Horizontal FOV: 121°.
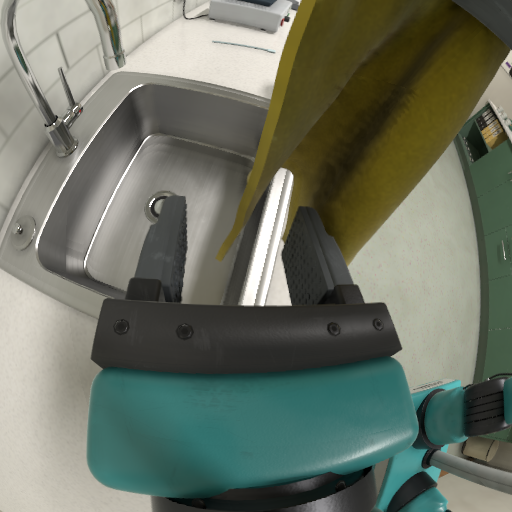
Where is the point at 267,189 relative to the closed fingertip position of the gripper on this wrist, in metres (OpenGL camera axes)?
(0.030, 0.105, -0.296)

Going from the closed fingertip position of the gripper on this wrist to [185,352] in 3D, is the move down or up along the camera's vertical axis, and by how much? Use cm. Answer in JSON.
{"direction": "down", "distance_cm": 4.0}

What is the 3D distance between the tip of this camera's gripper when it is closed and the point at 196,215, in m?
0.448

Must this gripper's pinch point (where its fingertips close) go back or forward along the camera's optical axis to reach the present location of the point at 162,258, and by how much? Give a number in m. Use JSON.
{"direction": "back", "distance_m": 0.048}

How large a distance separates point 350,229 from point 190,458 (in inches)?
4.76

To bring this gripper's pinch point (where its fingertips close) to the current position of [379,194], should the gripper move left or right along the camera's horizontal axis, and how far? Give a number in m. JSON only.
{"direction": "right", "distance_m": 0.065}

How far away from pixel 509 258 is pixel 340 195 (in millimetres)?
2685

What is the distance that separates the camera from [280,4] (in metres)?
0.560

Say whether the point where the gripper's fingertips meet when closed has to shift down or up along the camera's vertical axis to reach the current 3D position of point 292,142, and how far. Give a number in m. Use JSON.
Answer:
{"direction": "up", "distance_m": 0.028}

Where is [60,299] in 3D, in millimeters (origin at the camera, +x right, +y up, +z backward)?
(-304, -68, -287)

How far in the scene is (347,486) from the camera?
0.118ft

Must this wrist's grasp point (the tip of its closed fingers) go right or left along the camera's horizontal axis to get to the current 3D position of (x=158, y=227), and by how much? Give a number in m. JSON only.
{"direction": "left", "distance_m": 0.030}

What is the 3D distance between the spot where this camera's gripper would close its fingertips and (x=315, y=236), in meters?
0.043

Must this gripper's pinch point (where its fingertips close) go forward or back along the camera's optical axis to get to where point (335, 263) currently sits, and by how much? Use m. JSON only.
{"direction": "back", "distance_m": 0.033}

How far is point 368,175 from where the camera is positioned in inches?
3.81

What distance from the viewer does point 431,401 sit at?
434 millimetres

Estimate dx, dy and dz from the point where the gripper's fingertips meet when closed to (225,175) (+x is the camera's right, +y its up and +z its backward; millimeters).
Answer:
(-69, 191, -464)

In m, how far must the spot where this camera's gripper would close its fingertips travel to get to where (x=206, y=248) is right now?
0.418

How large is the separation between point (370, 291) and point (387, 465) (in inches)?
45.21

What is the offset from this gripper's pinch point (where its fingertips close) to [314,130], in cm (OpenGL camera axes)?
(5.0, 7.3, -2.1)
